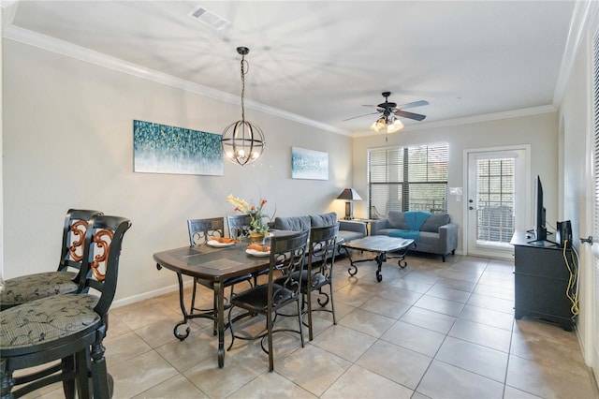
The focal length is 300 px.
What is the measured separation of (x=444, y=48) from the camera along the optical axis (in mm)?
2951

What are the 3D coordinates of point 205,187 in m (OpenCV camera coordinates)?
(-1.30, -0.16, 4.11)

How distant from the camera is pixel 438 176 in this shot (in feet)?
20.1

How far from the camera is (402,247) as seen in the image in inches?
178

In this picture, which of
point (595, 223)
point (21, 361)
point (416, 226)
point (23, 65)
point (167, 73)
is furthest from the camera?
point (416, 226)

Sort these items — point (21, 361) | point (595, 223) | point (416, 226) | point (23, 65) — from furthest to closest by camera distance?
point (416, 226) → point (23, 65) → point (595, 223) → point (21, 361)

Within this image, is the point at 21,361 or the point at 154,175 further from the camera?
the point at 154,175

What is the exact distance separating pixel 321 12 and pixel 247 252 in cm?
205

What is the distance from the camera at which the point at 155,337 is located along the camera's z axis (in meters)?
2.62

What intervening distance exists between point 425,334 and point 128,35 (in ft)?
12.5

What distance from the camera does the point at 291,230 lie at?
4.60 m

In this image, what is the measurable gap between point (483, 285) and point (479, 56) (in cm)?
285

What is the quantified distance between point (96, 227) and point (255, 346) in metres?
1.55

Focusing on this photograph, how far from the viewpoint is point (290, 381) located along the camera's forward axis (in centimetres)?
204

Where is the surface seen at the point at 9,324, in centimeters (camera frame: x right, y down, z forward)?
(-118, 51, 121)

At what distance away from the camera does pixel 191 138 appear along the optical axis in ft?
12.8

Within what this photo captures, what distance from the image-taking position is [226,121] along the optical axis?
4.34m

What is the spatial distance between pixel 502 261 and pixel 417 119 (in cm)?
317

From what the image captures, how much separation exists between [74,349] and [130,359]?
123 cm

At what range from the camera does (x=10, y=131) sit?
261 cm

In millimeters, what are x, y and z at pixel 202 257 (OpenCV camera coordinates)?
(-810, 482, 2490)

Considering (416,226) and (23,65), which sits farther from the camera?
(416,226)

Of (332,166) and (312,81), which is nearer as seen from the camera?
(312,81)
